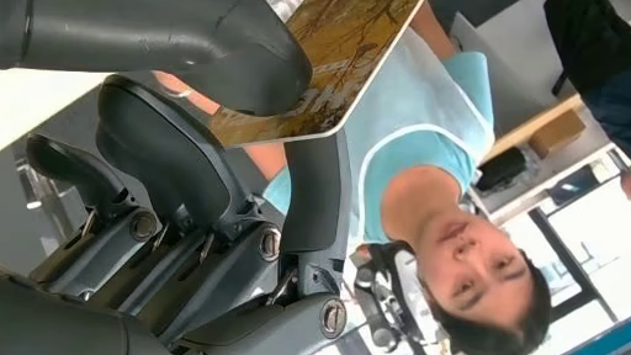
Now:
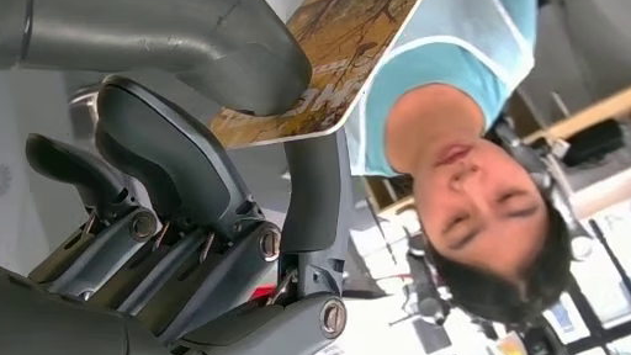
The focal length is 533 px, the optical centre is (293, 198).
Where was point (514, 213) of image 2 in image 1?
[509, 276]
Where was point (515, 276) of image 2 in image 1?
[513, 325]
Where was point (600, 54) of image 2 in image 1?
[498, 91]
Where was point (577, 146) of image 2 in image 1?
[489, 173]
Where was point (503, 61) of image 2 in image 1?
[472, 141]
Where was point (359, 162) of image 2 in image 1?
[358, 233]
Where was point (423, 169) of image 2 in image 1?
[426, 243]
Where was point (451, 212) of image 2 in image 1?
[458, 279]
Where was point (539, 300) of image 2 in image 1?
[531, 341]
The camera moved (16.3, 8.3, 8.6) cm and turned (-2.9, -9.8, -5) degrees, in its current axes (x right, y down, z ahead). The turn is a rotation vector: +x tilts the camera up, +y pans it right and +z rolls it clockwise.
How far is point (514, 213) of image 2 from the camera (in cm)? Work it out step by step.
Same point in image 1: (509, 276)
Lens distortion: small
Corrected for the turn = (509, 276) rotated by (2.9, 9.8, 5) degrees = (615, 278)
Shift in x = 615 - 514 = 101 px
Pixels from centre = 615 - 293 = 322 px
Depth = (focal length * move right - pixels from centre * move ahead) / shift = (533 * 16.3 - 322 * 8.6) / 101 = (8687.9 - 2769.2) / 101 = 5918.7 / 101 = 58.6 cm
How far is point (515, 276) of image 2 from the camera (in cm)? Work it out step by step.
Same point in image 1: (513, 325)
Lens distortion: small
Corrected for the turn = (513, 325) rotated by (2.9, 9.8, 5) degrees = (613, 331)
Shift in x = 613 - 515 = 98 px
Pixels from centre = 613 - 293 = 320 px
Depth = (focal length * move right - pixels from centre * move ahead) / shift = (533 * 16.3 - 320 * 8.6) / 98 = (8687.9 - 2752) / 98 = 5935.9 / 98 = 60.6 cm
